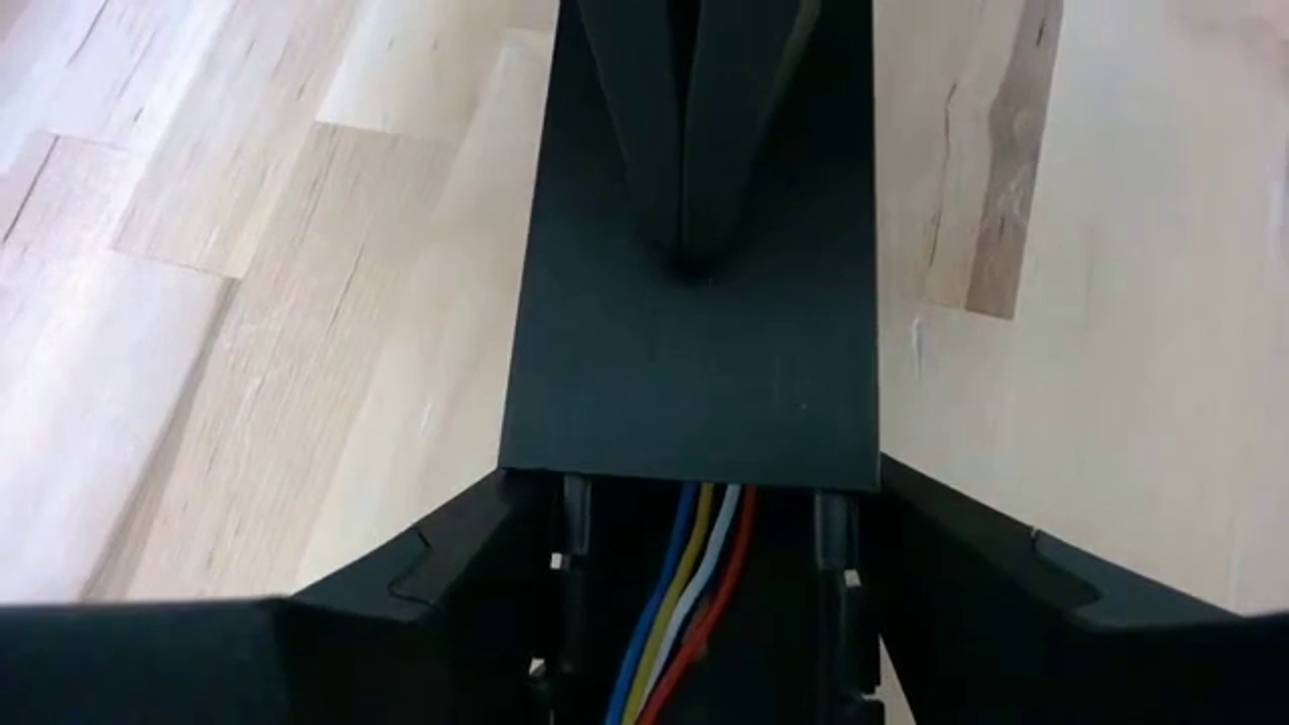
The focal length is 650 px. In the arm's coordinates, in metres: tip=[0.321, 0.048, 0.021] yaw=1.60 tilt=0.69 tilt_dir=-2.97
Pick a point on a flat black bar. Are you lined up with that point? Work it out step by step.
Flat black bar: at (693, 363)
Spot straight below the gripper: (710, 482)
Error right in the image ≈ -0.001 m
Error up in the image ≈ 0.012 m
Image right, in the arm's axes = (cos(yaw), sin(yaw)) = (cos(1.60), sin(1.60)) = (-0.029, 1.000)
Image up, in the arm's axes = (-sin(yaw), cos(yaw)) = (-1.000, -0.029)
Move = error right · image right + error up · image up = -0.001 · (-0.029, 1.000) + 0.012 · (-1.000, -0.029) = (-0.012, -0.001) m
New position = tip + move = (0.321, 0.048) + (-0.012, -0.001) = (0.309, 0.047) m
Length of the move = √((-0.012)² + (-0.001)²) = 0.012 m
Lined up (within 0.02 m)? 0.012 < 0.02, so yes
